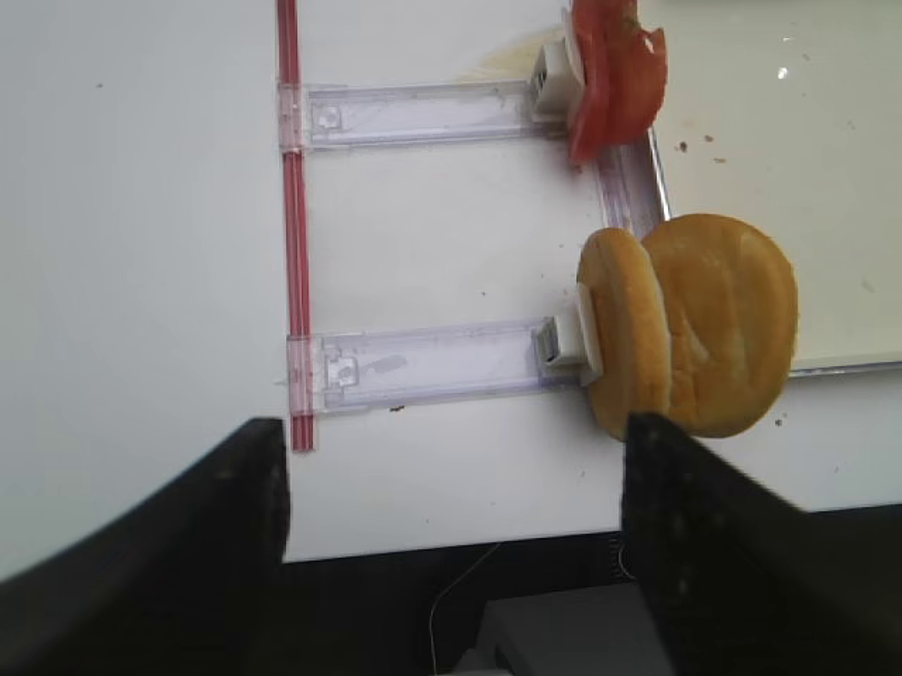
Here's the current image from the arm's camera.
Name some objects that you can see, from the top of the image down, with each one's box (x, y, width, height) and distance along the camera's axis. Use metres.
1. red tomato slice: [569, 0, 98, 163]; 0.323 m
2. red plastic strip: [276, 0, 38, 452]; 0.325 m
3. white tray: [640, 0, 262, 369]; 0.384 m
4. white plastic block: [530, 10, 55, 115]; 0.340 m
5. clear plastic rail: [280, 80, 287, 71]; 0.372 m
6. round bread slice: [643, 214, 155, 223]; 0.271 m
7. round bread slice: [576, 228, 95, 211]; 0.261 m
8. white plastic block: [536, 283, 67, 103]; 0.299 m
9. clear plastic rail: [289, 318, 290, 96]; 0.334 m

